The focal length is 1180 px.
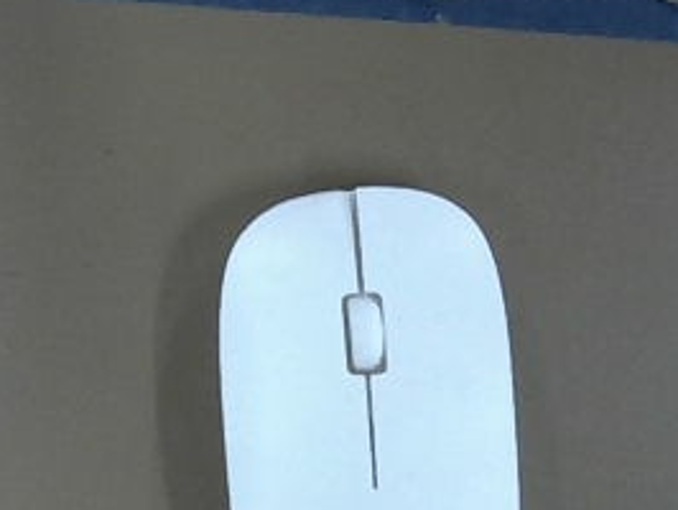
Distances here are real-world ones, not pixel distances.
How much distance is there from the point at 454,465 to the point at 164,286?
71 millimetres

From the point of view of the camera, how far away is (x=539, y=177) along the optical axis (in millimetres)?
246

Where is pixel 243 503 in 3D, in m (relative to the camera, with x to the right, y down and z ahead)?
(-0.019, 0.049, 0.230)

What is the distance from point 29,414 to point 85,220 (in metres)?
0.04

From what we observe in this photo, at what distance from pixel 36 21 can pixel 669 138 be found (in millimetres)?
130

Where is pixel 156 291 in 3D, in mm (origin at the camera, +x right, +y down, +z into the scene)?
(-38, 8, 247)

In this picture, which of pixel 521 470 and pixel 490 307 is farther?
pixel 521 470

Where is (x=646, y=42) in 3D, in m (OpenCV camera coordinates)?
(0.063, -0.043, 0.244)

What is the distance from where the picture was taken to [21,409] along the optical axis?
9.80 inches

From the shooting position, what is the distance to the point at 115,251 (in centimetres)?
24.6

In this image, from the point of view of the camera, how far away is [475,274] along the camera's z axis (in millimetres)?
232

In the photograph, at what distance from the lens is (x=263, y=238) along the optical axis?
0.23 meters

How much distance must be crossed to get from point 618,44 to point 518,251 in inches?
1.82

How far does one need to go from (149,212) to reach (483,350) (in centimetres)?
7.4

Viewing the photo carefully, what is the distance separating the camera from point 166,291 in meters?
0.25

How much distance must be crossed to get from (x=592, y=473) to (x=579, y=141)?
0.07 metres

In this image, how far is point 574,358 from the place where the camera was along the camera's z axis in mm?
251

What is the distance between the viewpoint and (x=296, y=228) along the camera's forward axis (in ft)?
0.76

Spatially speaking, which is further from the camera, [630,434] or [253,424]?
[630,434]

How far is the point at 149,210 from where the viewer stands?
24.5cm
